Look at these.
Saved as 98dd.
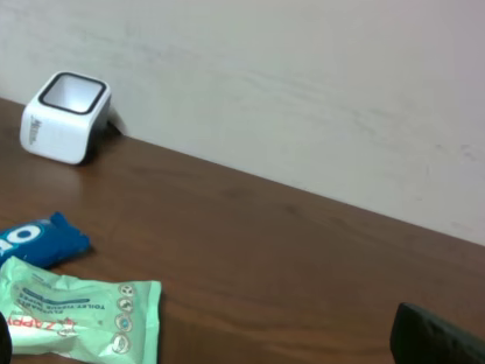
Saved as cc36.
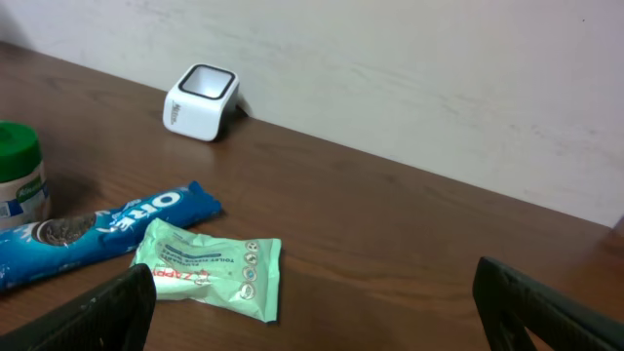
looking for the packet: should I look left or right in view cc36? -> left
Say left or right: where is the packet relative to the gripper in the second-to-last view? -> left
